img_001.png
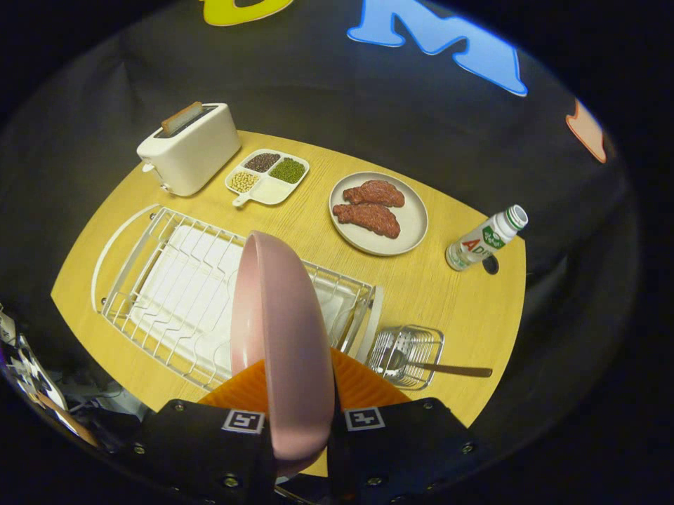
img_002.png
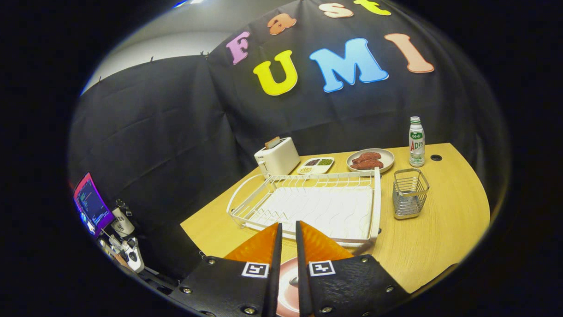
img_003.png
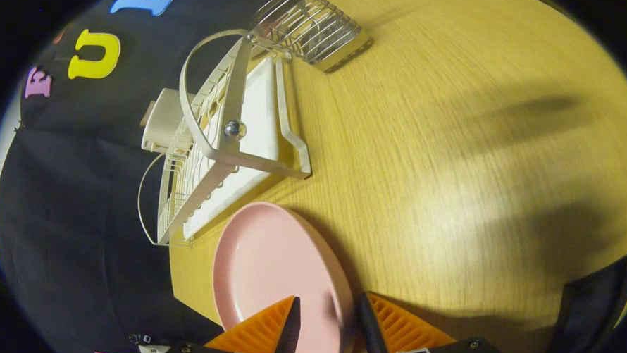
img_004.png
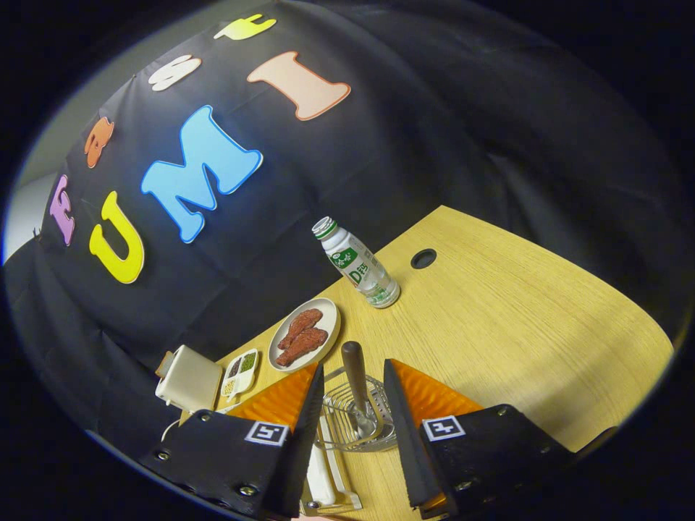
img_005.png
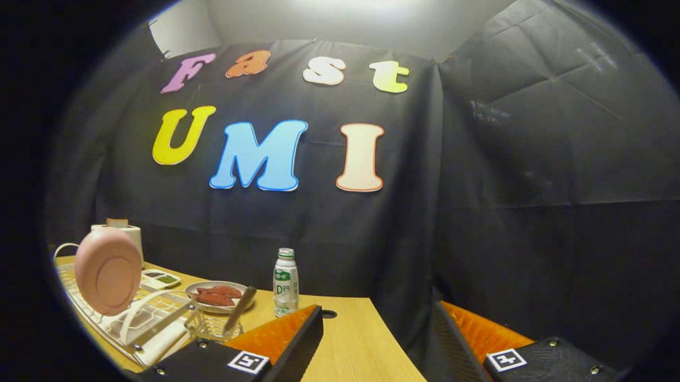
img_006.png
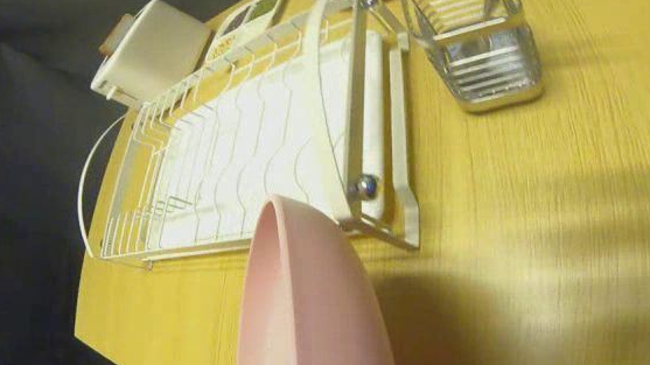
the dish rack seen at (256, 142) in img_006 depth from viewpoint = 42 cm
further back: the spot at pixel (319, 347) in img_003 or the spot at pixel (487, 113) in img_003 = The spot at pixel (319, 347) in img_003
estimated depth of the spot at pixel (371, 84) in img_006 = 34 cm
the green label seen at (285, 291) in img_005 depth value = 46 cm
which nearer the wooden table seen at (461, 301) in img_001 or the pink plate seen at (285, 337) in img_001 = The pink plate
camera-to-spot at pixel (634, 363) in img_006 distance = 13 cm
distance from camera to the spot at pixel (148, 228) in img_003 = 86 cm
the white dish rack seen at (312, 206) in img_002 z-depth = 42 cm
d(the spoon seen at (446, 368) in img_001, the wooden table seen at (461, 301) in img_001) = 22 cm
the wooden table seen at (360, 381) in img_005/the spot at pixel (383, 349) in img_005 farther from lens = The spot at pixel (383, 349) in img_005
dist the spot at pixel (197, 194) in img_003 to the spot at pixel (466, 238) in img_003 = 20 cm
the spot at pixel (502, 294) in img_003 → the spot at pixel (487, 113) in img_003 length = 11 cm
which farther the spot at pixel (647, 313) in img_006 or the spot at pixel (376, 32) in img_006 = The spot at pixel (376, 32) in img_006
